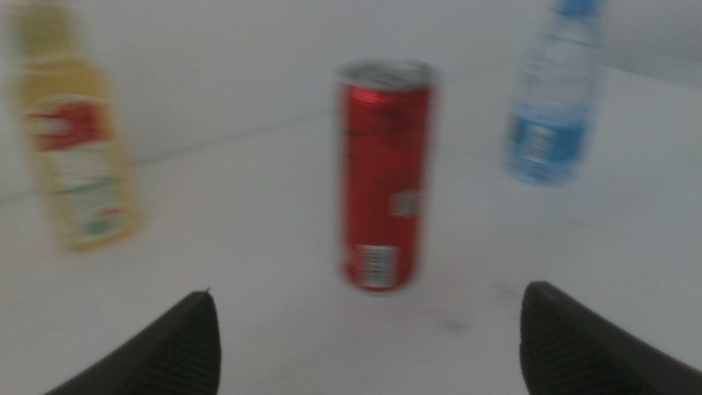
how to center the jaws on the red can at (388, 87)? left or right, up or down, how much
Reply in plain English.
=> In the wrist camera view, aligning the jaws with the red can takes a move of 16 mm right and 28 mm up.
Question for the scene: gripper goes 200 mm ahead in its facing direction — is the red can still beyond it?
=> no
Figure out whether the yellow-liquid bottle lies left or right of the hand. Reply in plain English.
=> For alignment with the yellow-liquid bottle, the direction of travel is left.
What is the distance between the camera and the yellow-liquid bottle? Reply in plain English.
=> As far as I can tell, the yellow-liquid bottle is 337 mm from the camera.
